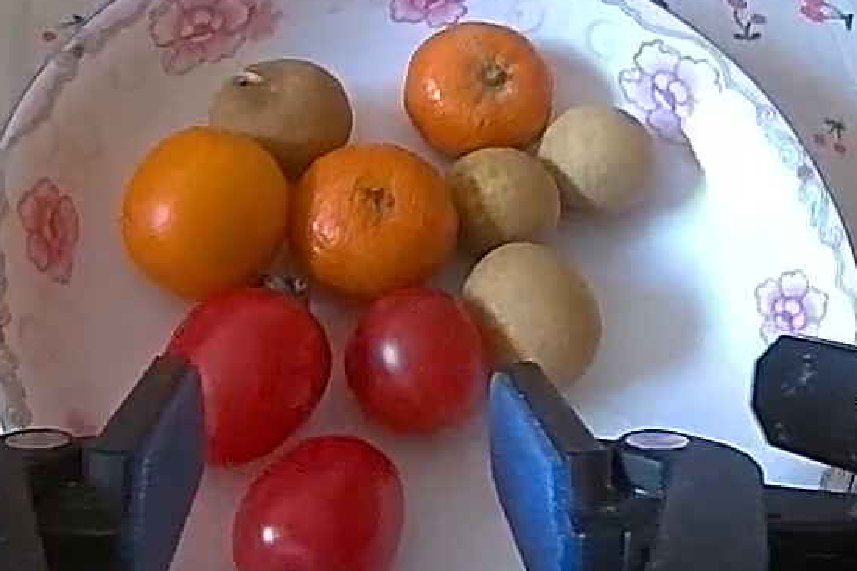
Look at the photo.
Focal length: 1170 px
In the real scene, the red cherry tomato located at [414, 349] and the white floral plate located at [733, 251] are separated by 9 cm, point to point.
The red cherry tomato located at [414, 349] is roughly 3 cm across.
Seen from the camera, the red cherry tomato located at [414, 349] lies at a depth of 22 cm.
